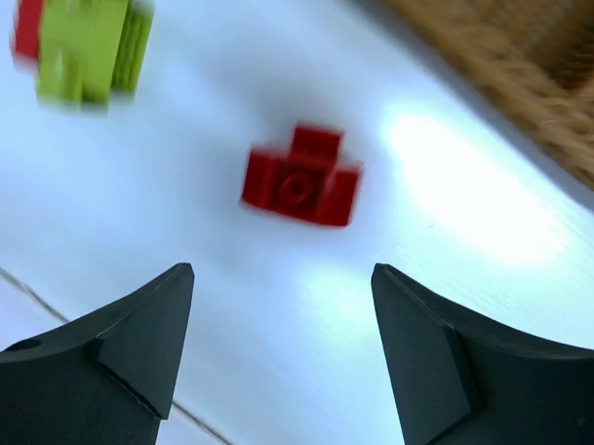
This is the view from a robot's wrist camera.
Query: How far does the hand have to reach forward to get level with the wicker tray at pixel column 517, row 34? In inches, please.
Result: 5.7 in
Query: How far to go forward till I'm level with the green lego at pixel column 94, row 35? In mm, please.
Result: 167 mm
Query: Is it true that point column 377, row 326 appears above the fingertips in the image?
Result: no
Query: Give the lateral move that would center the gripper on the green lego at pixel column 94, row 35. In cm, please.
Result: 12.1 cm to the left
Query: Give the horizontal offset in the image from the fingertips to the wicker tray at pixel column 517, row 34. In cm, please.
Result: 13.9 cm to the right
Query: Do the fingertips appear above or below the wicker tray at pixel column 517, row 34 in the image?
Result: below
